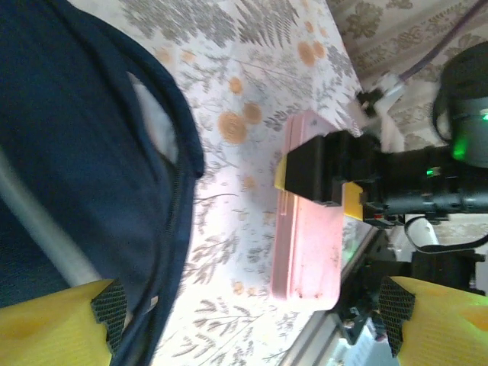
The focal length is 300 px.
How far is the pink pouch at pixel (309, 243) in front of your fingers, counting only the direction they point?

15.9 centimetres

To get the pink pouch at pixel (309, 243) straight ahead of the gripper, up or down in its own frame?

Down

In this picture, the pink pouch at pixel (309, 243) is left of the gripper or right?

Right

